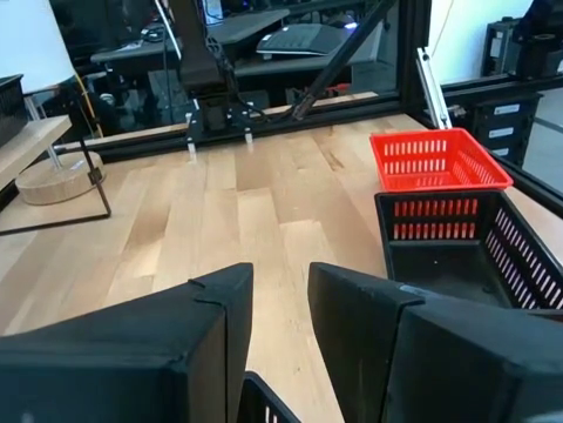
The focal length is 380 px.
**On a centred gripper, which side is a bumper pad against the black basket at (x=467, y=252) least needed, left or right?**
left

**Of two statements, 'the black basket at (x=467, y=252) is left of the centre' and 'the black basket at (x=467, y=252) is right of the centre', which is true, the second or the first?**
the second

